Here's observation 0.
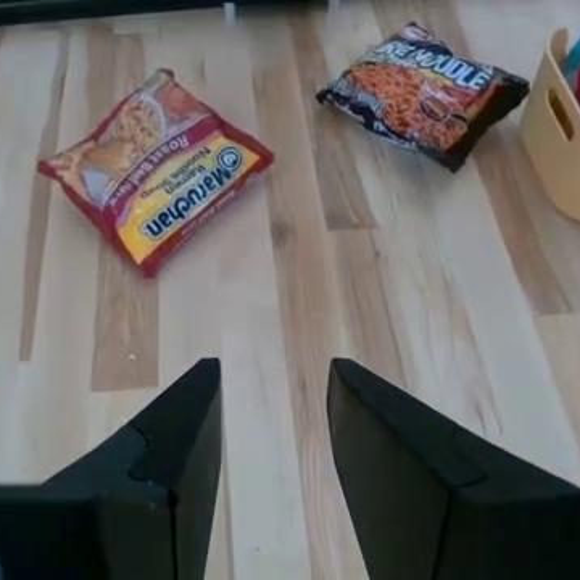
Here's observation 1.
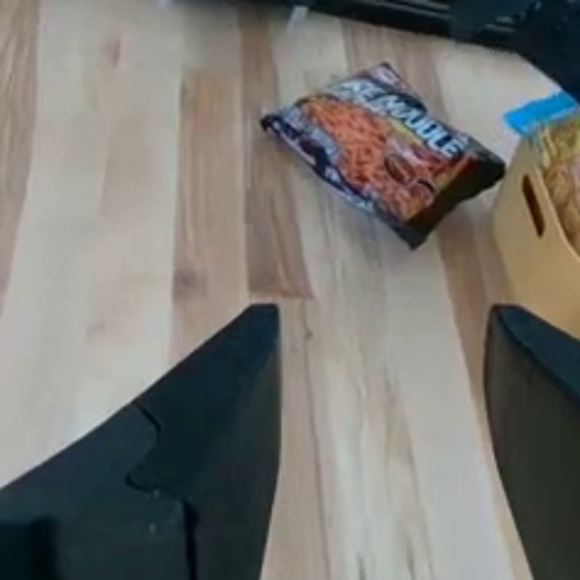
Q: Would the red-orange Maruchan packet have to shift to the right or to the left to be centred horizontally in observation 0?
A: Right.
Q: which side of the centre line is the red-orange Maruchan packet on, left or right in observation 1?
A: Right.
